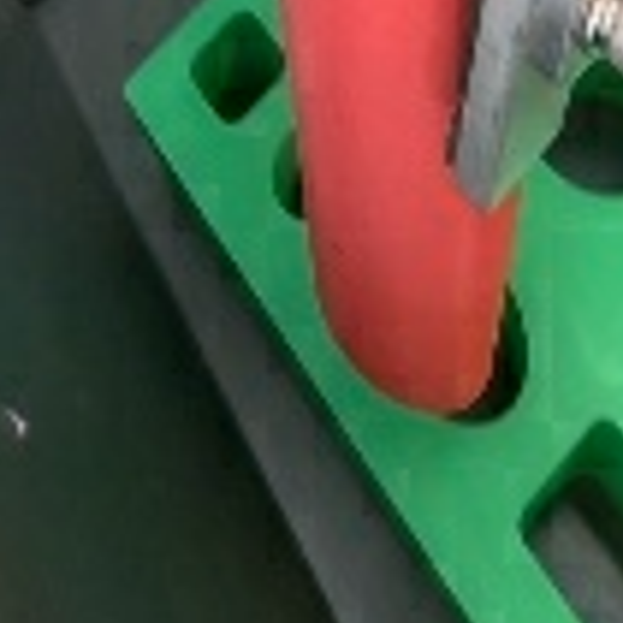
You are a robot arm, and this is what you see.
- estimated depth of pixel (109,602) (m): 0.210
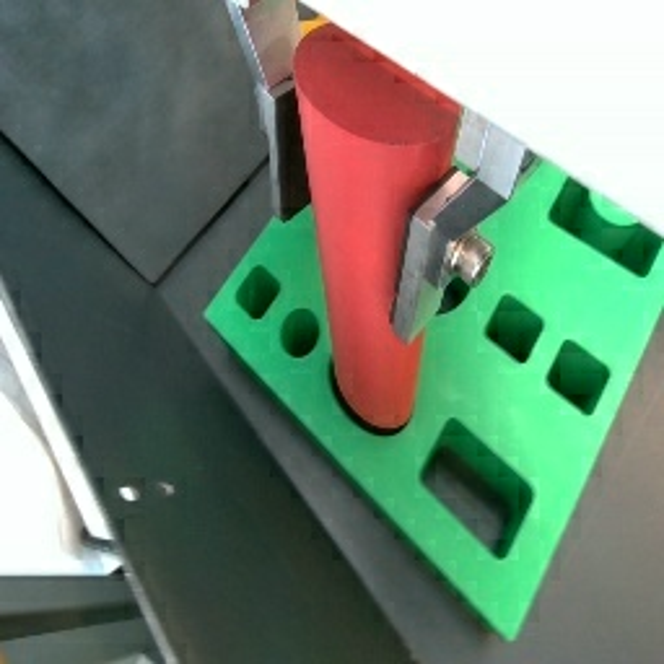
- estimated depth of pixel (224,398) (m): 0.302
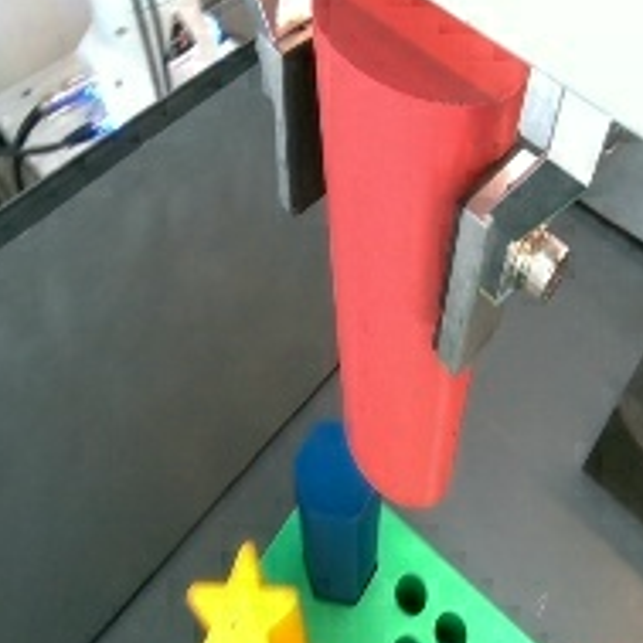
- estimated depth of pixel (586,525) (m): 0.418
